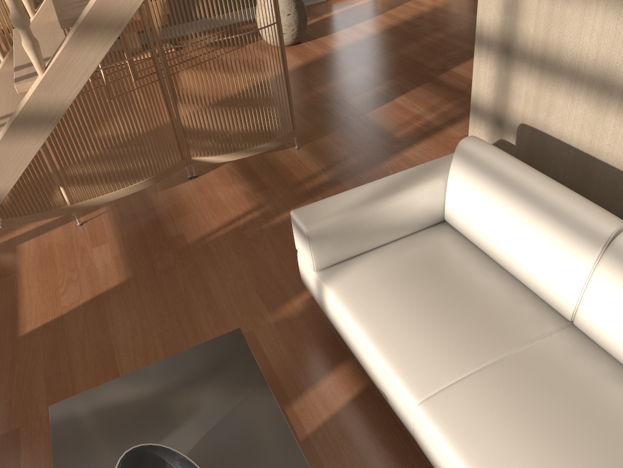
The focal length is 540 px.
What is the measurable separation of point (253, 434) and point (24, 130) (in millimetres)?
1282

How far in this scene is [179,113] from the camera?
3.32 metres

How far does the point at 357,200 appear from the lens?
2.13 meters

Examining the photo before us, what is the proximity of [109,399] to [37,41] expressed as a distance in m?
1.21

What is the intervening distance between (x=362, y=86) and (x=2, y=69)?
275 cm

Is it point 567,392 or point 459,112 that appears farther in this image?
point 459,112

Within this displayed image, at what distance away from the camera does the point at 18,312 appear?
8.90 ft

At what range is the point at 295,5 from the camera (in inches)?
206

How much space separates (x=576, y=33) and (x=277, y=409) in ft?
5.56

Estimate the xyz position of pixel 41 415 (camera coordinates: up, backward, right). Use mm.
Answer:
(-737, -2190, -1095)

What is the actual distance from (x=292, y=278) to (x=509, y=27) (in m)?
1.48

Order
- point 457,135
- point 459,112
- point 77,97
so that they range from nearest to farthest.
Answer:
point 77,97 → point 457,135 → point 459,112

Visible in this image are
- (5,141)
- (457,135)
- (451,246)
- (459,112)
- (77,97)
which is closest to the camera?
(5,141)

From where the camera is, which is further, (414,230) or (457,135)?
(457,135)

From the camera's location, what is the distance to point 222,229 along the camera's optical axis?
3.09 m

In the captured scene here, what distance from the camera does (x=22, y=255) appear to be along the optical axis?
3106 millimetres

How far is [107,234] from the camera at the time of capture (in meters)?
3.17

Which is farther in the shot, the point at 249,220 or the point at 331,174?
the point at 331,174

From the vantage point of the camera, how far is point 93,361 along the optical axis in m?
2.40

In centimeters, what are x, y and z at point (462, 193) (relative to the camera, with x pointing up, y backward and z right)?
(16, -211, 59)

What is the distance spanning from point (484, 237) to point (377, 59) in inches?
131

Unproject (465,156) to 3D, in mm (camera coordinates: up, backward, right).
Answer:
(300, -2089, 595)

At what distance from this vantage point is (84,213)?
3.39 meters
